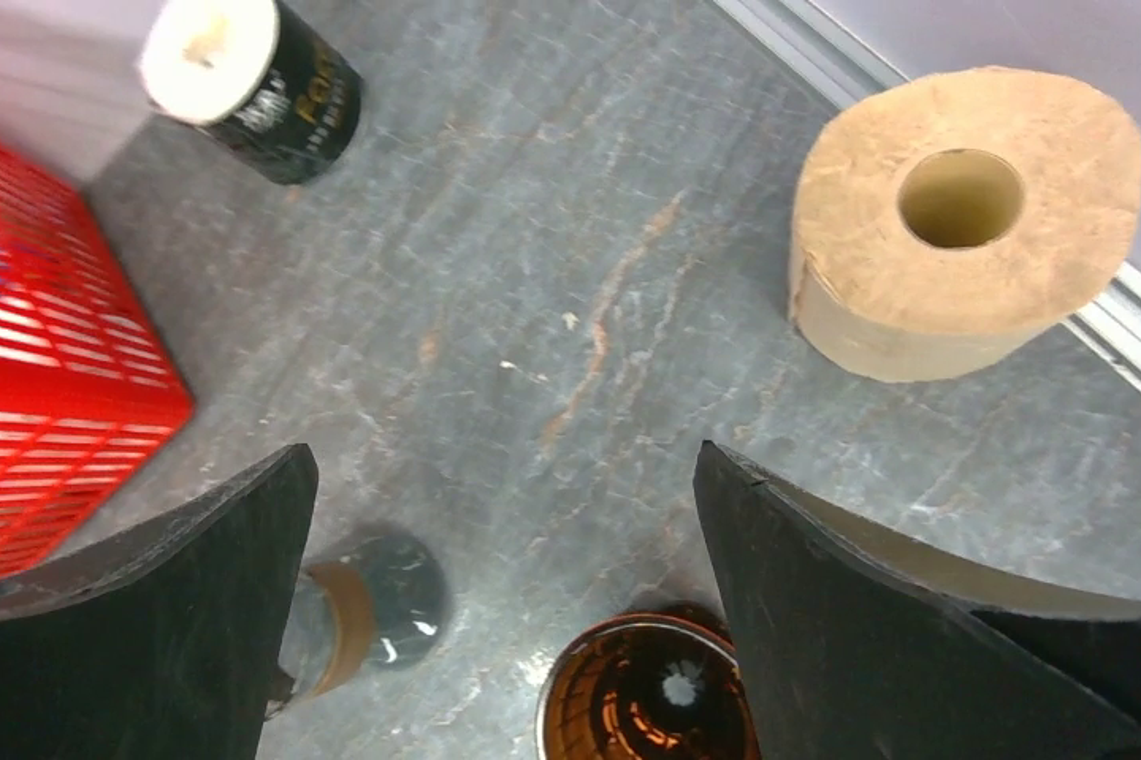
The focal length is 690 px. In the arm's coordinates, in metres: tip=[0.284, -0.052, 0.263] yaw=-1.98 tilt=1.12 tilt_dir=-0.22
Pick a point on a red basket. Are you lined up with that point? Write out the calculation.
Red basket: at (18, 396)
Going straight down, the gripper lands at: (673, 494)
Gap right in the image ≈ -0.319 m
Gap up in the image ≈ 0.054 m
Image right, in the arm's axes = (cos(yaw), sin(yaw)) = (cos(-1.98), sin(-1.98)) = (-0.398, -0.917)
Image up, in the arm's axes = (-sin(yaw), cos(yaw)) = (0.917, -0.398)
Move = gap right · image right + gap up · image up = -0.319 · (-0.398, -0.917) + 0.054 · (0.917, -0.398) = (0.176, 0.271) m
New position = tip + move = (0.284, -0.052) + (0.176, 0.271) = (0.460, 0.219) m
Distance to move = √(0.176² + 0.271²) = 0.323 m
Lined up (within 0.02 m)? 0.323 ≥ 0.02, so no
